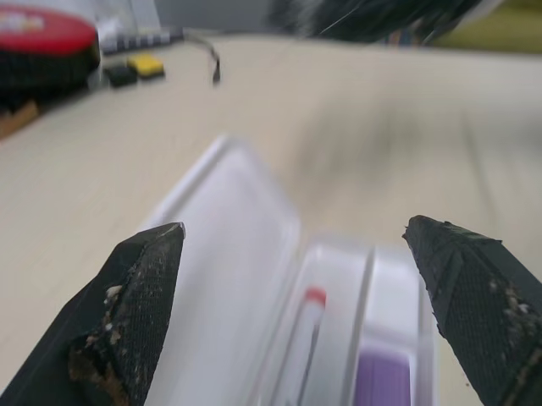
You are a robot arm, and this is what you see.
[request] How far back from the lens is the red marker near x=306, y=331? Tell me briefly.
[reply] I'd say 0.194 m.
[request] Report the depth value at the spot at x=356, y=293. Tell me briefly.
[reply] Looks like 0.212 m.
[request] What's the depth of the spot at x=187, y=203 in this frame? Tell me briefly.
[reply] That's 0.167 m.
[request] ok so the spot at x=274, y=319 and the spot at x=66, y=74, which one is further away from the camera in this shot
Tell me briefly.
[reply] The spot at x=66, y=74 is more distant.
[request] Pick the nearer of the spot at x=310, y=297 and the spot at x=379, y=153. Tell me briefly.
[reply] That's the spot at x=310, y=297.
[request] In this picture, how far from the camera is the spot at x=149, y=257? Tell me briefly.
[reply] It's roughly 0.076 m from the lens.
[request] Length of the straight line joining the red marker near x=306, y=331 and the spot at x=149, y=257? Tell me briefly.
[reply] I get 0.141 m.
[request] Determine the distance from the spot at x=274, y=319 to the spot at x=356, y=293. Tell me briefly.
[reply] That's roughly 0.054 m.
